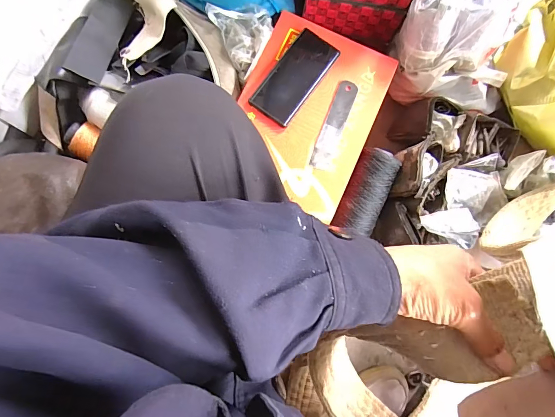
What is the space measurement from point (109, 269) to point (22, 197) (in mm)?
329

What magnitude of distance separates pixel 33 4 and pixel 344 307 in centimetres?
59.4

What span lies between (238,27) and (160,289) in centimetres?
48.5

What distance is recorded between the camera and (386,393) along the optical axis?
0.584 metres

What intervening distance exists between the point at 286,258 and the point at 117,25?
0.516 m

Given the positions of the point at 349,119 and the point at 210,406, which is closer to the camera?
the point at 210,406

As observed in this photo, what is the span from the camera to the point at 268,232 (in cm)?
20.9

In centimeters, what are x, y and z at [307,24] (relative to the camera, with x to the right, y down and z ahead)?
(4.8, -29.7, 55.1)

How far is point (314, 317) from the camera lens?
0.217 meters

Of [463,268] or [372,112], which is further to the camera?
[372,112]

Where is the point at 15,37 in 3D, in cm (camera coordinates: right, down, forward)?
(-37.2, -24.2, 48.5)

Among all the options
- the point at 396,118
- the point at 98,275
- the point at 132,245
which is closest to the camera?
the point at 98,275

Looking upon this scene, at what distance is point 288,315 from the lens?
20.0 cm

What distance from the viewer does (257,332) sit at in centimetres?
18.4

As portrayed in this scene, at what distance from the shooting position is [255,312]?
0.606 feet

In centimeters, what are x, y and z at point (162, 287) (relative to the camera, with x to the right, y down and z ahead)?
(-6.3, 4.3, 18.8)

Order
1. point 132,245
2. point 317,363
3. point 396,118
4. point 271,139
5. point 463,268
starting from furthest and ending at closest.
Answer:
point 396,118, point 271,139, point 317,363, point 463,268, point 132,245

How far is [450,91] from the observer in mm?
589

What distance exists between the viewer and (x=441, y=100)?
23.15 inches

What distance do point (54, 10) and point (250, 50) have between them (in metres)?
0.300

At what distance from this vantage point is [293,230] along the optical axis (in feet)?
0.737

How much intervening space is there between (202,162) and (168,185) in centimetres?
2.9

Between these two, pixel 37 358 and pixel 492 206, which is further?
pixel 492 206
